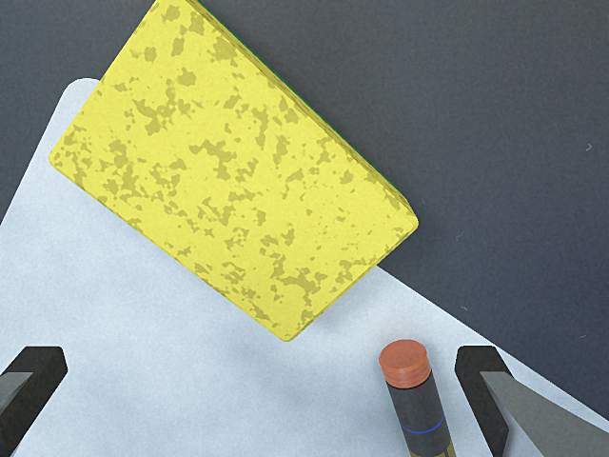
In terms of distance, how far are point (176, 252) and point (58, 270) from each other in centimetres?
6.7

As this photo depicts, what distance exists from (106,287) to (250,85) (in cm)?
10.5

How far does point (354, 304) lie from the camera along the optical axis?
0.578ft

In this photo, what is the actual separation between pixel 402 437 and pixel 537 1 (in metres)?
0.178

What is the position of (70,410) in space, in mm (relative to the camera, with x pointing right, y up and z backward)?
(-105, -82, -202)

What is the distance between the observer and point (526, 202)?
0.520 feet

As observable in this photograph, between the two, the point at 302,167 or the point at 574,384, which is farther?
the point at 574,384

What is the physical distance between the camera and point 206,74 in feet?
0.387

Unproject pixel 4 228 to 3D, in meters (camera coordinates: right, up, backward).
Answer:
(-0.112, 0.000, -0.167)

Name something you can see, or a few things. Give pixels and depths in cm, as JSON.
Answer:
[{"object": "sponge", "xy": [231, 170], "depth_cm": 12.8}, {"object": "marker", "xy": [416, 399], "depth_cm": 17.0}]

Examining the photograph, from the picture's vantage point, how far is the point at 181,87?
0.119 meters

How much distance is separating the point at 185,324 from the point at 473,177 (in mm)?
124

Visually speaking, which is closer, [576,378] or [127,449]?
[576,378]

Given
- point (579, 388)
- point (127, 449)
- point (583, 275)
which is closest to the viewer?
point (583, 275)

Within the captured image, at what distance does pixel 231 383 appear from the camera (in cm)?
19.3

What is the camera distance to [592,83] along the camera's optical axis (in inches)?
5.62

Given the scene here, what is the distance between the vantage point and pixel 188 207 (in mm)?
133

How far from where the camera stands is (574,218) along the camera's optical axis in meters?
0.161
